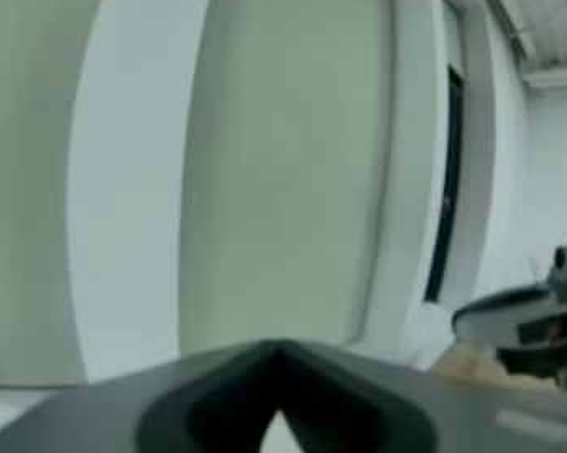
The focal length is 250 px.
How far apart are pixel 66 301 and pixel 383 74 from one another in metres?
1.277

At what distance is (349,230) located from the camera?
0.889 m

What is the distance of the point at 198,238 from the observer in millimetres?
630

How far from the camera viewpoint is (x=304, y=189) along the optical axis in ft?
2.506

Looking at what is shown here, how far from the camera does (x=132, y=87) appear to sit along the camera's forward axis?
35.4 cm

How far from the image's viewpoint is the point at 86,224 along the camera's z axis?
357 mm

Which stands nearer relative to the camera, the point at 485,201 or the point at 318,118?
the point at 318,118

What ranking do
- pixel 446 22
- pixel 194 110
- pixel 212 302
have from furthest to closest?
pixel 446 22
pixel 212 302
pixel 194 110

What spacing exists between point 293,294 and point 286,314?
0.240ft

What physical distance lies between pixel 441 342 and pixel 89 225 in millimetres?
1432

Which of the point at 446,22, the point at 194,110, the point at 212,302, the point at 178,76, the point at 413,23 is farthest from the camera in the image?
the point at 446,22

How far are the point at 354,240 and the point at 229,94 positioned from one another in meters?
0.653

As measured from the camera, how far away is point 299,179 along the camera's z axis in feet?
2.460

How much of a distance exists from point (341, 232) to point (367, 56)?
0.677 meters

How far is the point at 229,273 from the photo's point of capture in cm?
69.0

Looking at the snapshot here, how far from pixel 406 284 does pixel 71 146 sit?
3.401 feet

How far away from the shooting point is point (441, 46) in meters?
0.748

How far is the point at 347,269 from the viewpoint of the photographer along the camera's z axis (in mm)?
921

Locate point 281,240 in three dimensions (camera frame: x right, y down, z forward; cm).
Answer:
(-0.5, 4.3, 75.6)

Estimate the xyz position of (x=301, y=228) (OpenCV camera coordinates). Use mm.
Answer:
(57, 8, 784)

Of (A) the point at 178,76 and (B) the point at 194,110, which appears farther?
(B) the point at 194,110

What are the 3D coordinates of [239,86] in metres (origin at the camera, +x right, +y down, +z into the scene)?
(-0.118, -0.380, 0.605)

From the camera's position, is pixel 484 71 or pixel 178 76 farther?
pixel 484 71
